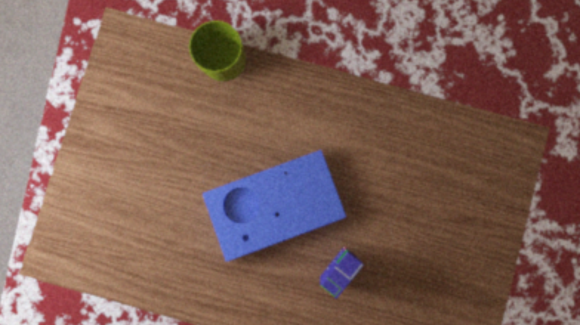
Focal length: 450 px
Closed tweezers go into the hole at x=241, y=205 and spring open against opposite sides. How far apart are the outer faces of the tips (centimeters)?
4.2 cm

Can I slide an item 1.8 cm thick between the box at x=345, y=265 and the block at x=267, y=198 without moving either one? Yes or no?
yes

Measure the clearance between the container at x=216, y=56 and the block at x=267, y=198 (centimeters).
12.1 cm

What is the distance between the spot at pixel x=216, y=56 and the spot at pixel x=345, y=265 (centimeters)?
29.8 cm

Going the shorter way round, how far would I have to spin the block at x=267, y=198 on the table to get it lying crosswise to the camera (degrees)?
20 deg

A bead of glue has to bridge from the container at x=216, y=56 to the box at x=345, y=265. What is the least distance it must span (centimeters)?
24.4 cm

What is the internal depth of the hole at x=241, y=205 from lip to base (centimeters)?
1.0 cm

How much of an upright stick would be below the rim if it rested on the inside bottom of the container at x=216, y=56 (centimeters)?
4.2 cm

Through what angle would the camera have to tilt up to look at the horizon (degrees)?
83 deg

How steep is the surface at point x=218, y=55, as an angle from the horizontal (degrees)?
0 deg

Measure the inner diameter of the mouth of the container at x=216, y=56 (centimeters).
5.7 cm

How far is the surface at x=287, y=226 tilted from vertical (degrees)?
90 deg

